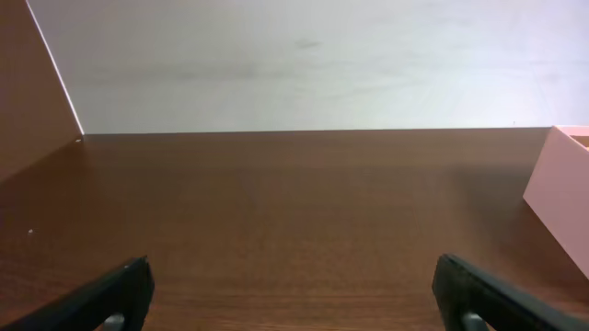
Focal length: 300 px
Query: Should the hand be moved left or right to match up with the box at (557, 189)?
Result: Should be right.
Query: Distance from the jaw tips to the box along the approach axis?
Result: 214 mm in the pointing direction.
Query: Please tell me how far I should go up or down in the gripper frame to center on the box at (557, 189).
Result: It's 97 mm down.
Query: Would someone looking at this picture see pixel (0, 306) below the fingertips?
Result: Yes.
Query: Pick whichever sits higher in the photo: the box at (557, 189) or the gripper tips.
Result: The box at (557, 189) is higher in the photo.
